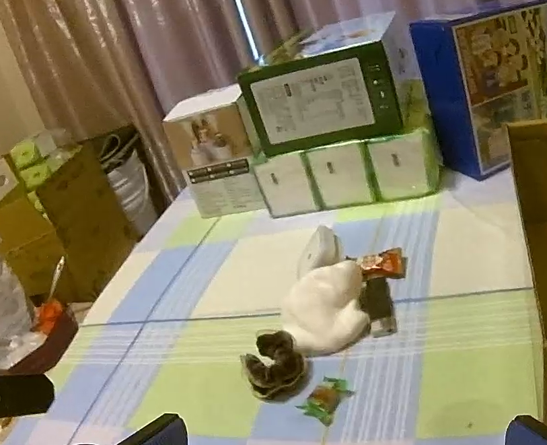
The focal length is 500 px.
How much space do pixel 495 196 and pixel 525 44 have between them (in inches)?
8.98

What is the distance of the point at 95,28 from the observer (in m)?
1.750

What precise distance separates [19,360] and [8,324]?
0.156m

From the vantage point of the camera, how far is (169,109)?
6.102ft

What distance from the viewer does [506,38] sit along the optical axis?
600 mm

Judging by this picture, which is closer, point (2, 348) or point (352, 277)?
point (352, 277)

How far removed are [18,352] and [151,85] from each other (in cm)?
108.2

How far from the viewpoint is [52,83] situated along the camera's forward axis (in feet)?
6.508

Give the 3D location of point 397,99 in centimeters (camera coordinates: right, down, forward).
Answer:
(15.4, -16.1, 62.4)

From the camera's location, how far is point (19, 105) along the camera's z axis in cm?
201.8

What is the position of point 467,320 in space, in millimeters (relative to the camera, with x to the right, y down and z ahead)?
(184, 91, 447)

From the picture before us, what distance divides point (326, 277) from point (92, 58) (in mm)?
1716

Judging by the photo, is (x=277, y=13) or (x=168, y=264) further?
(x=277, y=13)

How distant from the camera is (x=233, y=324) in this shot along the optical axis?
57.4 cm

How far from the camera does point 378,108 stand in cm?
63.7

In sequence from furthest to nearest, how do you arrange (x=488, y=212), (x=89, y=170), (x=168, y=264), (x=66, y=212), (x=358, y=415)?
(x=89, y=170) → (x=66, y=212) → (x=168, y=264) → (x=488, y=212) → (x=358, y=415)

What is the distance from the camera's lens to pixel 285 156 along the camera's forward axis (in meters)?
0.707

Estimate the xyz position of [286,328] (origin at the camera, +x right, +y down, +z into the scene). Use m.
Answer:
(0.012, 0.106, 0.499)

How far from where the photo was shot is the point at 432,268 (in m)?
0.536

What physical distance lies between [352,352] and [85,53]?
1818 millimetres

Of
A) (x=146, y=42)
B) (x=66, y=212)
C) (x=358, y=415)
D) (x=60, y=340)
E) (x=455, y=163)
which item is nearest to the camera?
(x=358, y=415)

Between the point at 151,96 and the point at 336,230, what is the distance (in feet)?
4.523

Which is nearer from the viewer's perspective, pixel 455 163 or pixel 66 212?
pixel 455 163
